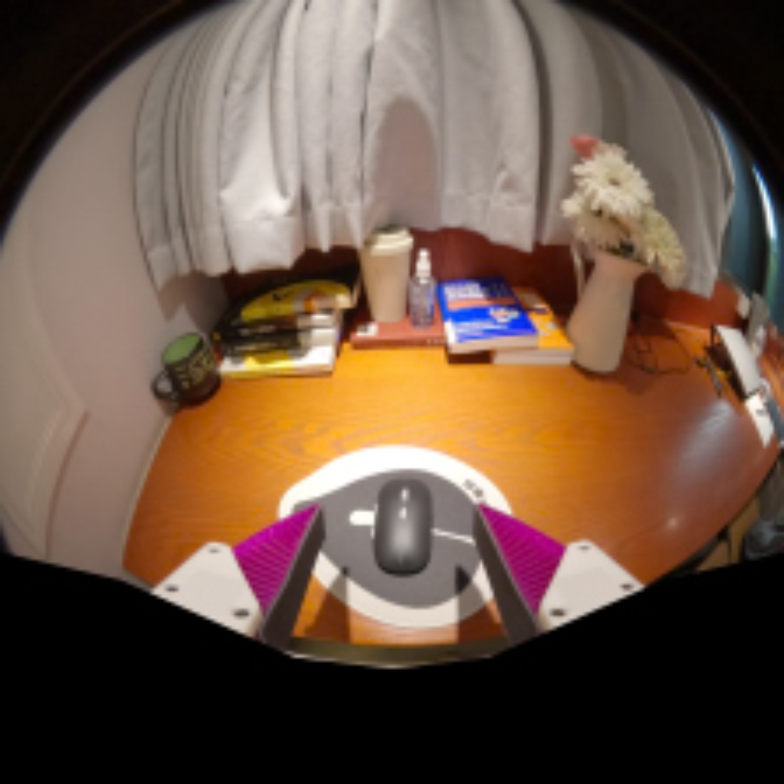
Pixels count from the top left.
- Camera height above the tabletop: 13 in.
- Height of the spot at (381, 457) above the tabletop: 0 in.
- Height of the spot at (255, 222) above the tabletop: 10 in.
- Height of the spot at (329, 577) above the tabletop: 0 in.
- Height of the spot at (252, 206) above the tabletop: 11 in.
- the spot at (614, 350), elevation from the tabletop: 2 in.
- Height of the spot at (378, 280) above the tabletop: 4 in.
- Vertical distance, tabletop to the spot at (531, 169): 12 in.
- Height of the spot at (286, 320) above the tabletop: 3 in.
